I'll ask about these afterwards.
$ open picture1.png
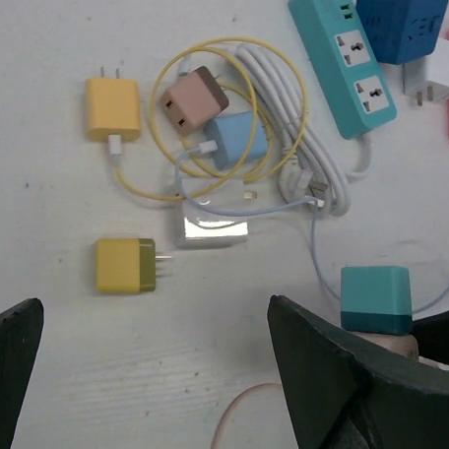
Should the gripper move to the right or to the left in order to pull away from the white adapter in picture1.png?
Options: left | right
left
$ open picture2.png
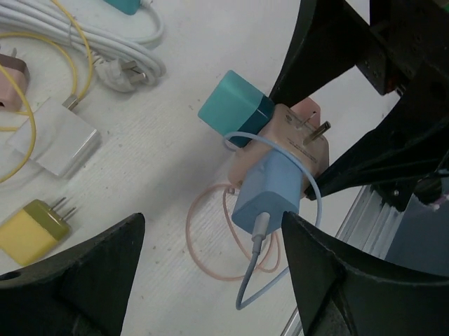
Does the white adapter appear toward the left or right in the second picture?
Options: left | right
left
